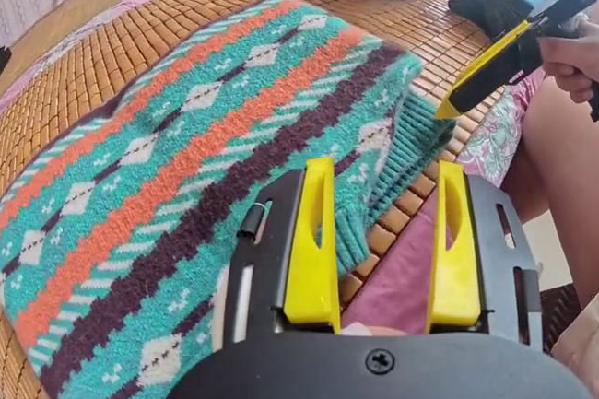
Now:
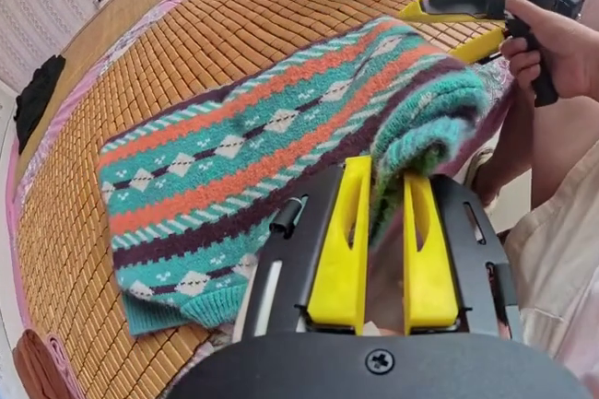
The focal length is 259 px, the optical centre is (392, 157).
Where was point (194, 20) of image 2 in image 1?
[145, 27]
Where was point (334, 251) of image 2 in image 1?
moved
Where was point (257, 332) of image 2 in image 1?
on the gripper
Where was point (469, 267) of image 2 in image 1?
moved
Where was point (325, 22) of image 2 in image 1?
hidden
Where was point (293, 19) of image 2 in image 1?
hidden
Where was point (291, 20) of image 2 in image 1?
hidden
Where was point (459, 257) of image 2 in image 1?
moved
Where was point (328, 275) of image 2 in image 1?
moved
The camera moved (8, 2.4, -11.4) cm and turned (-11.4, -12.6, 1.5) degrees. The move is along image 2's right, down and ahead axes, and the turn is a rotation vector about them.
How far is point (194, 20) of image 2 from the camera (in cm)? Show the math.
In image 1: (145, 27)
Lens distortion: too large to triangulate
Depth ≈ 53.2 cm
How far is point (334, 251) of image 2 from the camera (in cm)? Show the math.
In image 1: it moved, so can't triangulate
Depth ≈ 7.6 cm
